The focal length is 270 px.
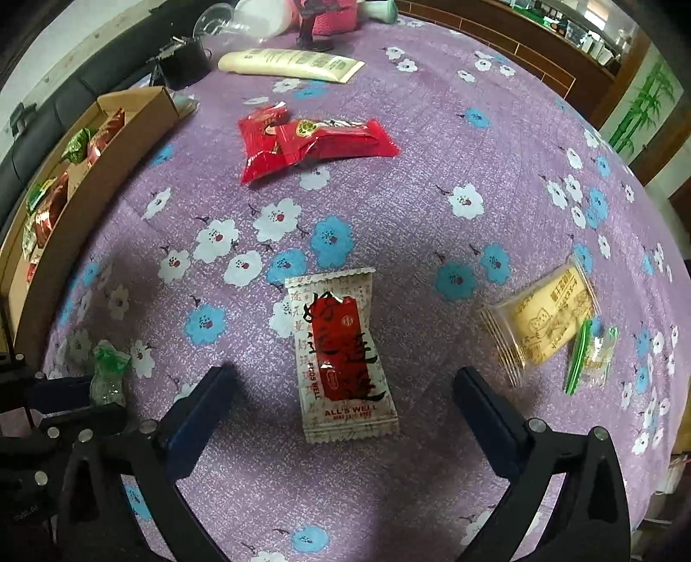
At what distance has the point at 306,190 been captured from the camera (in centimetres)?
13.6

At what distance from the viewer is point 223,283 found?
120 millimetres

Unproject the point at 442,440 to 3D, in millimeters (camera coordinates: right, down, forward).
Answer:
(44, 65, 97)

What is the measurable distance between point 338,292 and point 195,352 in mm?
73

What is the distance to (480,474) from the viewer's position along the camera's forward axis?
92mm

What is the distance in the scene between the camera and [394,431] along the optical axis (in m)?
0.099

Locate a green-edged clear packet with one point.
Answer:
(592, 354)

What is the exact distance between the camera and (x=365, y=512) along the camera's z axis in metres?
0.088

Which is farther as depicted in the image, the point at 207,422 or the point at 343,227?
the point at 343,227

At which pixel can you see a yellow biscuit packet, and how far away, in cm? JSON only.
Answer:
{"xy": [544, 320], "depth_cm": 10.5}

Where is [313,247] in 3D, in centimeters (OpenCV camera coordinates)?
(-1.4, -2.1, 12.5)

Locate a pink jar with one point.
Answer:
(328, 17)

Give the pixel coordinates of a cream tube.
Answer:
(293,62)

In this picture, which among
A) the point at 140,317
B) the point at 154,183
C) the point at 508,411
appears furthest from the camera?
the point at 154,183

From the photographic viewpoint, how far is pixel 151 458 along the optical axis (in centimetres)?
4.7

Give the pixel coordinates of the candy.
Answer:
(108, 368)

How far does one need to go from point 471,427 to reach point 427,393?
2.5 cm

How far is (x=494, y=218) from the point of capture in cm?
13.1

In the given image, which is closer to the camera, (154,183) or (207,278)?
(207,278)

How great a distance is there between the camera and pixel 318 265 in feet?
0.402

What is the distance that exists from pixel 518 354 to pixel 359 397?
0.264ft

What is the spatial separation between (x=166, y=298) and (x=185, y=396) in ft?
0.168
